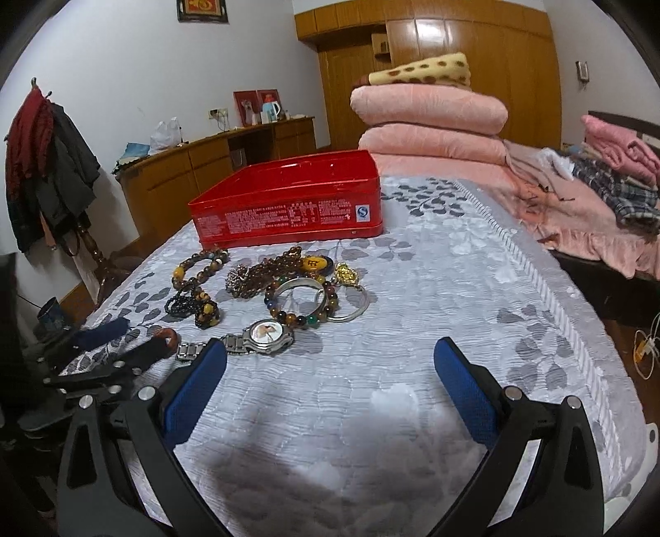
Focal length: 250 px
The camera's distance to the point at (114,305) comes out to 233 millimeters.
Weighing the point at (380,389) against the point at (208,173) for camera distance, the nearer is the point at (380,389).
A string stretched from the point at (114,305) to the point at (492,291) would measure 418 millimeters.
